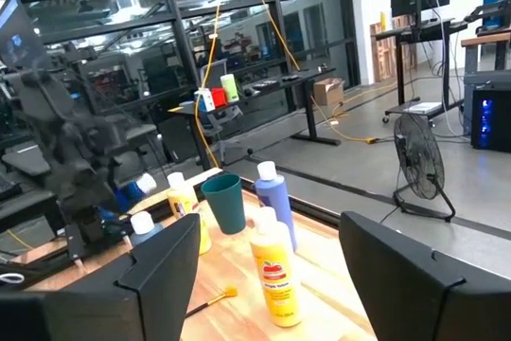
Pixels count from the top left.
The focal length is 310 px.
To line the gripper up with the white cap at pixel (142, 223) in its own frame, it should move 15.8 cm to the left and 16.4 cm down.
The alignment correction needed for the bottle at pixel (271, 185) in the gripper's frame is 2.8 cm to the right and 13.9 cm down.
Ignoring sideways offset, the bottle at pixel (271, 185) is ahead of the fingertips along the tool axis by 35.6 cm.
